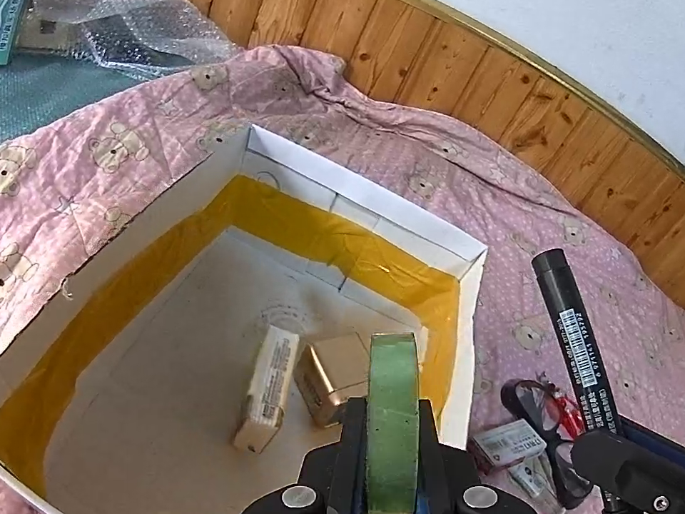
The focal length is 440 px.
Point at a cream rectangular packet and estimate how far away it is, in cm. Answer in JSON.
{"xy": [266, 396], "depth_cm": 26.4}
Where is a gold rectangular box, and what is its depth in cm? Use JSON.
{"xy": [327, 378], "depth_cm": 30.2}
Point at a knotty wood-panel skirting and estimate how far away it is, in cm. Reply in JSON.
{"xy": [459, 50], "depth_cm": 58.9}
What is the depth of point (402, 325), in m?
0.42
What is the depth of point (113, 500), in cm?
22.1
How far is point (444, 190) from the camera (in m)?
0.61
